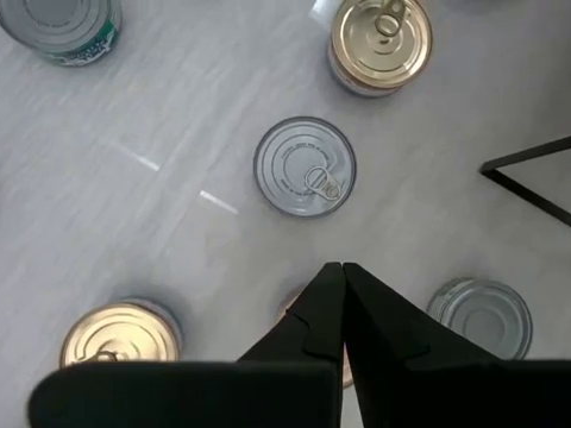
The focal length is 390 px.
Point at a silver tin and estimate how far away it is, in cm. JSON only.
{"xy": [305, 162], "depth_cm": 31.9}
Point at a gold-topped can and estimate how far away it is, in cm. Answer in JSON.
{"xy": [382, 39], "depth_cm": 31.9}
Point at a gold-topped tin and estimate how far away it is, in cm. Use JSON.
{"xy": [125, 332], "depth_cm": 29.0}
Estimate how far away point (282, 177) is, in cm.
31.6
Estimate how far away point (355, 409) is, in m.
0.358
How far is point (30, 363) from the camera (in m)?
0.323
